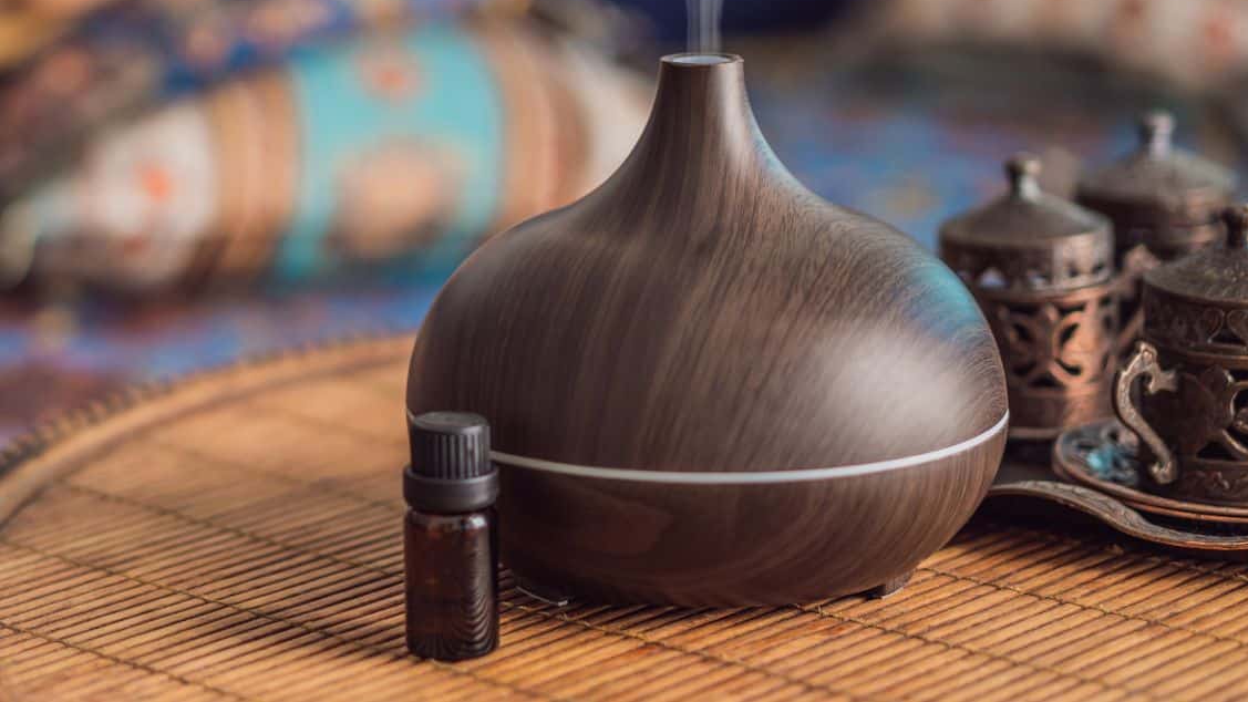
Prompt: Quick one: how much further out is the spot at pixel (1025,460) than the dark glass bottle at (451,538) in m?
Response: 0.159

Prompt: From where this photo was taken, how far away is the bottle cap at (450,463) in m?
Response: 0.777

Prompt: the camera and the essential oil diffuser at (717,377) more than 0.5 m apart? Answer yes or no.
Response: yes

Prompt: Depth of the ornate metal cup at (1234,372) from the viewer in m?
Response: 0.849

Prompt: What is the distance between the camera and the spot at pixel (769,548) in m?
Response: 0.788

Prompt: Please report the distance between the lens and the spot at pixel (13,498). [m]
Response: 0.958

Prompt: Tell me how far into the scene the spot at pixel (1095,415) sits, measured from the camera. [m]
Response: 0.963

